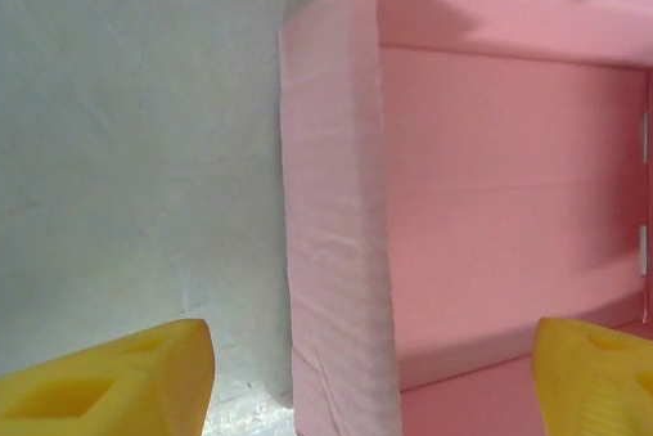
tool-frame move to the paper box located at (534, 102) ... Right by 2.0in, up by 0.8in, forward by 3.0in.
